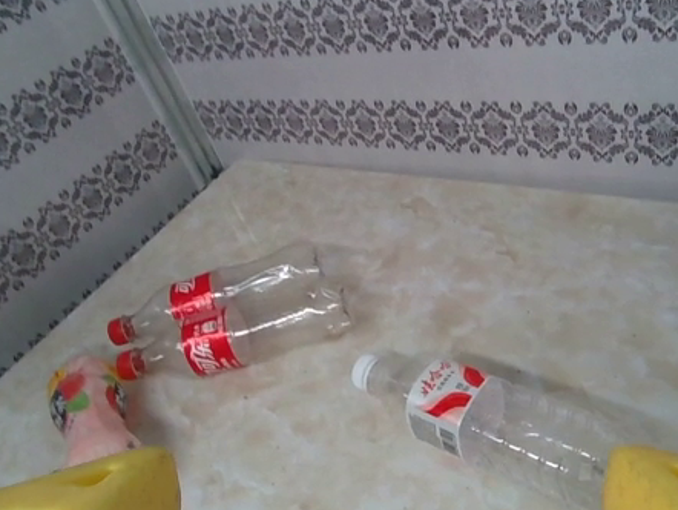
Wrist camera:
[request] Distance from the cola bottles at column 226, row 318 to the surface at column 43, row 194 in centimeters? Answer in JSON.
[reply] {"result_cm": 39.0}
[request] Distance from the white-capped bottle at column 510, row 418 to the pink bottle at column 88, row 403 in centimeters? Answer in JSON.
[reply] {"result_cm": 37.2}
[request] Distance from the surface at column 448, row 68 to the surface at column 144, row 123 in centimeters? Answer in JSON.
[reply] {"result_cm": 49.2}
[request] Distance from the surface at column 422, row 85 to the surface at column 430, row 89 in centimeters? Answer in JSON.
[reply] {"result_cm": 1.0}
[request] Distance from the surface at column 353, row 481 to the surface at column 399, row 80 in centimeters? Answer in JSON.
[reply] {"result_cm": 44.7}
